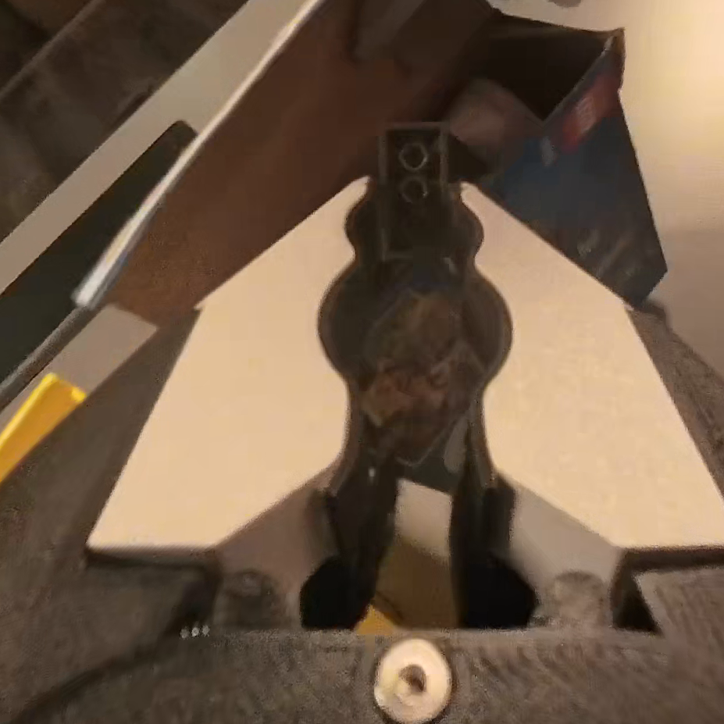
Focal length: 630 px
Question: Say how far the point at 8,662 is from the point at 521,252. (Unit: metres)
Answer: That's roughly 0.084 metres.

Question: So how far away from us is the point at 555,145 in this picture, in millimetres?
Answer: It's about 167 millimetres away.

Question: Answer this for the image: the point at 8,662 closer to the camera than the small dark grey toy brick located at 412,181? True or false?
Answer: true

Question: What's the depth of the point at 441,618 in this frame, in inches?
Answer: I'd estimate 11.5 inches.

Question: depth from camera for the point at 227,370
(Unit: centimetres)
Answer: I'd estimate 8.8 centimetres.

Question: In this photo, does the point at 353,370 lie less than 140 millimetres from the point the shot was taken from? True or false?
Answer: false

